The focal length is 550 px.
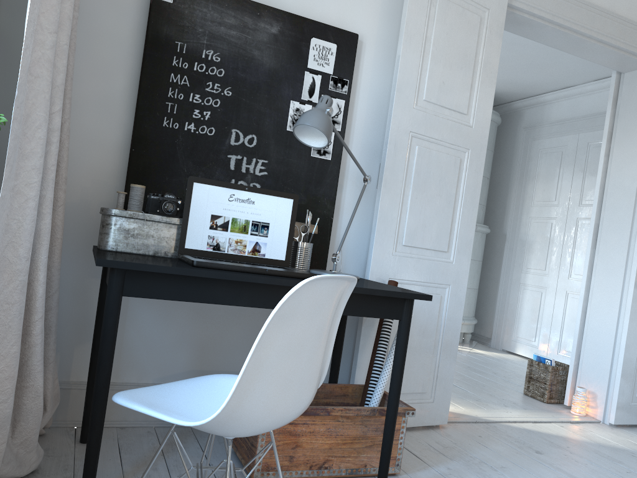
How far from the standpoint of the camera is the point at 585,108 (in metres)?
5.51

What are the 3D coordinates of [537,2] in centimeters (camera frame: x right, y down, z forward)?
(122, -138, 307)

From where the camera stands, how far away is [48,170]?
1.56m

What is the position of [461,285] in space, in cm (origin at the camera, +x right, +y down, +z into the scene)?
(76, 19, 294)

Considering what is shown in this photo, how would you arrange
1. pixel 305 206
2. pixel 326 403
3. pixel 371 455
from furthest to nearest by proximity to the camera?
pixel 305 206 > pixel 326 403 > pixel 371 455

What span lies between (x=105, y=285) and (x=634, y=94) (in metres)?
3.47

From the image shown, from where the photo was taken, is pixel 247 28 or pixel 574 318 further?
pixel 574 318

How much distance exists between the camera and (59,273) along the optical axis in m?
1.96

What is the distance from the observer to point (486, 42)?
9.47 feet

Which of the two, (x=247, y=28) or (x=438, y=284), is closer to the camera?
(x=247, y=28)

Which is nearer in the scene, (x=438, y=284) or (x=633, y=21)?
(x=438, y=284)

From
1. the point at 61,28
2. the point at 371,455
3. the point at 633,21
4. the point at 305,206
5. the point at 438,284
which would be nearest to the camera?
the point at 61,28

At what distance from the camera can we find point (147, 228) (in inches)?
79.3

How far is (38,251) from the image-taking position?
1.57 m

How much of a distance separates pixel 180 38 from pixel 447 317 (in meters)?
1.87

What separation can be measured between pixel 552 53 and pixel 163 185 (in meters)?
3.93

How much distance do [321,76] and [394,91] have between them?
353 mm

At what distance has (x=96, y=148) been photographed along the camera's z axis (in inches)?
89.4

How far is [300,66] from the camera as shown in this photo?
8.32ft

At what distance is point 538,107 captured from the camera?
610 cm

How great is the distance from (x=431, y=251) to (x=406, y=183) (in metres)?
0.39

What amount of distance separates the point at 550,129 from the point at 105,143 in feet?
16.1

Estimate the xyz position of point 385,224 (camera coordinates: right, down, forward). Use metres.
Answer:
(0.32, -0.12, 2.64)
